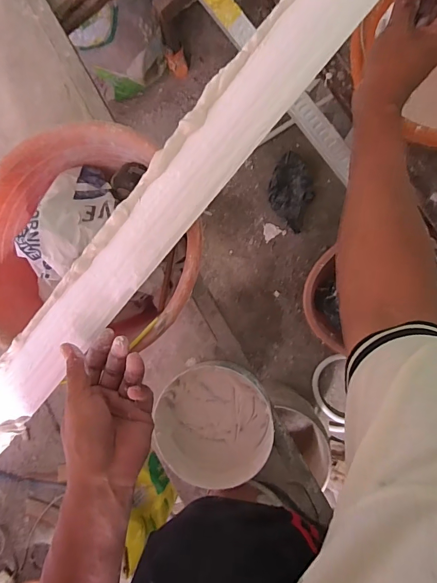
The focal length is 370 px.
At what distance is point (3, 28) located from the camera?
628 millimetres

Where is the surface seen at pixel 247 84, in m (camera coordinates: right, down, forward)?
(0.028, -0.197, 0.354)

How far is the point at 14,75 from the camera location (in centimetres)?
62.3

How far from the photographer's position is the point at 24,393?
423 mm

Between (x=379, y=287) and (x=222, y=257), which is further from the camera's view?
(x=222, y=257)

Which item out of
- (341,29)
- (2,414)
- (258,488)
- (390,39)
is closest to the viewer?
(341,29)

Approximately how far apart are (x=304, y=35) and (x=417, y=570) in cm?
40.4

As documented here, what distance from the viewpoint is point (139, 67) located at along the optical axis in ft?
4.40

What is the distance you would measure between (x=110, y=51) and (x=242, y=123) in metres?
1.17

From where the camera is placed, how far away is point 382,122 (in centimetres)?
39.4

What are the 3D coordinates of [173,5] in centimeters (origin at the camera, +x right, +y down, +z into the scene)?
(-13.0, -83.1, 108.0)

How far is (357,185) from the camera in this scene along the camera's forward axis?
40.5 centimetres

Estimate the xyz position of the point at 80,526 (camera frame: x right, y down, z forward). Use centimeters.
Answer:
(-12.3, 20.8, 32.8)

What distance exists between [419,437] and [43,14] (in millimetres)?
794

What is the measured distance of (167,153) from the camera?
1.224 ft

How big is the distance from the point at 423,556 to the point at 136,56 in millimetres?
1518

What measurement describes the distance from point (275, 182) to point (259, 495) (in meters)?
1.05

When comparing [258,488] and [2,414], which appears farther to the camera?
[258,488]

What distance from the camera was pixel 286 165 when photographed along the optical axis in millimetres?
1315

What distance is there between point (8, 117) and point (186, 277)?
480mm

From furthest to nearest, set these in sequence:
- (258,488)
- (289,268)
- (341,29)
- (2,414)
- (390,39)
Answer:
(289,268) → (258,488) → (2,414) → (390,39) → (341,29)

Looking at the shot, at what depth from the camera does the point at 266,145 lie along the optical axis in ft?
4.42
